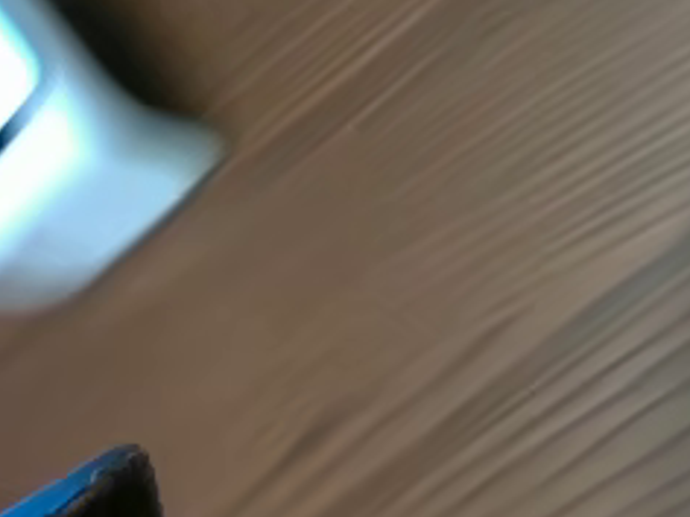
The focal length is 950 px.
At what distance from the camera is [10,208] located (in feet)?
1.117

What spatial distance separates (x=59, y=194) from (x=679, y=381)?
21.4 centimetres

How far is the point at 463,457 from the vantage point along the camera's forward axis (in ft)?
1.016

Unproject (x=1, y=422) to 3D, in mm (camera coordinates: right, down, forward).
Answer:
(-135, 65, 425)

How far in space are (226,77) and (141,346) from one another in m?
0.107

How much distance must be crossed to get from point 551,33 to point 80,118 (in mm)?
152

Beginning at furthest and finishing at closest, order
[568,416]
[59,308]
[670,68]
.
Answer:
[59,308], [568,416], [670,68]

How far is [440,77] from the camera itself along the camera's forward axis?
309 millimetres

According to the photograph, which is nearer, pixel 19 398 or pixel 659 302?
pixel 659 302

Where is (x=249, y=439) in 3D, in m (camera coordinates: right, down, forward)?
(-0.031, 0.063, 0.356)

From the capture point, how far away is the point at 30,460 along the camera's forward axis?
0.417m

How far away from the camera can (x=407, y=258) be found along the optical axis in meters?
0.318

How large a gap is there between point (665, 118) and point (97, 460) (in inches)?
8.47

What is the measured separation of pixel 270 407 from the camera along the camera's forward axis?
13.81 inches

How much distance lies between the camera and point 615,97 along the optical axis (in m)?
0.276

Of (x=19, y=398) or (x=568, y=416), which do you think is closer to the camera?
(x=568, y=416)

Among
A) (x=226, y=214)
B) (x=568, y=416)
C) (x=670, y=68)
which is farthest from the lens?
(x=226, y=214)

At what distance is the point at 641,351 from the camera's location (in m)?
0.276

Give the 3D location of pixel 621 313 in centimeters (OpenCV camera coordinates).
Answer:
(8.3, 1.7, 27.8)

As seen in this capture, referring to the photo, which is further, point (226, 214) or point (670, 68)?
point (226, 214)

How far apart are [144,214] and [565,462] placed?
0.182 m

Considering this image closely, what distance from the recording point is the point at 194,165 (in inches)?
14.20

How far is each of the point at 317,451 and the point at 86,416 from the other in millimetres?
107
